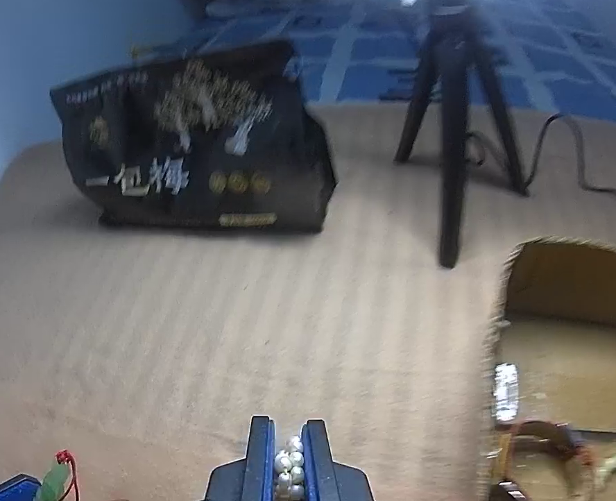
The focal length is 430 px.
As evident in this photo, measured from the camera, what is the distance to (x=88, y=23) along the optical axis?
67.0 cm

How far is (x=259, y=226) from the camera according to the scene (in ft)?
1.127

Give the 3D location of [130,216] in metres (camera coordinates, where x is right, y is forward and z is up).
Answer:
(-0.165, 0.376, 0.035)

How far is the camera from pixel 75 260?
37.3 centimetres

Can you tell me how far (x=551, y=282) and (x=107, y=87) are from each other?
0.357 meters

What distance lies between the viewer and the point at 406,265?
0.305 meters

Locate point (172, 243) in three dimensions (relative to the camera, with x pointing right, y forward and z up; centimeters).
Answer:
(-11.9, 36.3, 0.8)

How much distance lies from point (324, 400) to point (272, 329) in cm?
6.3

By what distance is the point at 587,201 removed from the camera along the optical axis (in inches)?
12.92

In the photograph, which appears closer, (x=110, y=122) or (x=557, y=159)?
(x=110, y=122)

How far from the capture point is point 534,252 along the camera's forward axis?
0.220 metres

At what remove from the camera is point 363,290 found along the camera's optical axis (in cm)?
29.5

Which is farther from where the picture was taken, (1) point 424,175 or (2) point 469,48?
(1) point 424,175

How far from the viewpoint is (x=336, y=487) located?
0.260 feet

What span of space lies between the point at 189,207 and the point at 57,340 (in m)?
0.160

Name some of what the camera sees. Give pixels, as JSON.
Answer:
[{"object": "pearl bracelet", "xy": [291, 477]}, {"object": "brown bangle", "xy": [550, 471]}]

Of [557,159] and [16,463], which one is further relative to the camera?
[557,159]

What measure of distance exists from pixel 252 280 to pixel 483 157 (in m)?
0.250
